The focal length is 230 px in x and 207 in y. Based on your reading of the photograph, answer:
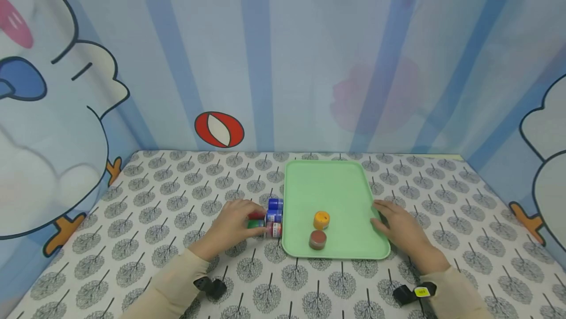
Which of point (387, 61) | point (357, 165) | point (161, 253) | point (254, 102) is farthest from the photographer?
point (357, 165)

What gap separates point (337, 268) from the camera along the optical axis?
444mm

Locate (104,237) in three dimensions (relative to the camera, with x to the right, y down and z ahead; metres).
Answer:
(-0.379, 0.181, 0.485)

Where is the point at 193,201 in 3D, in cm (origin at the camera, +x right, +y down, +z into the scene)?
(-22.1, 11.4, 56.1)

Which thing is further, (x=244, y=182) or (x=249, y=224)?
(x=244, y=182)

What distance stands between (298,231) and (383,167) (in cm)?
33.6

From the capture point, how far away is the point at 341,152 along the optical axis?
711 mm

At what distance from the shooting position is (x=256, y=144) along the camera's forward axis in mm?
693

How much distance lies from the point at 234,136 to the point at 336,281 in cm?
47.5

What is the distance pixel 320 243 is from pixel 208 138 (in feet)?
1.461

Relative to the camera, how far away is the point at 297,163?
25.82 inches

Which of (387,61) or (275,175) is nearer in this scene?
(387,61)

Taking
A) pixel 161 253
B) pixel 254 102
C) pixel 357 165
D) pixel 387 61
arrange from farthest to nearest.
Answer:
1. pixel 357 165
2. pixel 254 102
3. pixel 387 61
4. pixel 161 253

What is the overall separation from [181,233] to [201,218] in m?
0.051

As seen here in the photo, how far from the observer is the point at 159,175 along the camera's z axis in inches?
24.63

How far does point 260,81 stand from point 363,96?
25.9 centimetres

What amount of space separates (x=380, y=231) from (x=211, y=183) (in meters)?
0.427

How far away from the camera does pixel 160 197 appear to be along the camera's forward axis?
569 mm

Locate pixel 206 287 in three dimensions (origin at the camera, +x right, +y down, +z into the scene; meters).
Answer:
(-0.126, 0.228, 0.370)

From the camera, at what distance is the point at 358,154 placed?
2.313 ft

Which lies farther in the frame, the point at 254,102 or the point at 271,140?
the point at 271,140

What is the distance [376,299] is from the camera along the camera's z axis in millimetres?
403

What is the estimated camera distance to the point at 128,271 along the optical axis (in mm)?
432
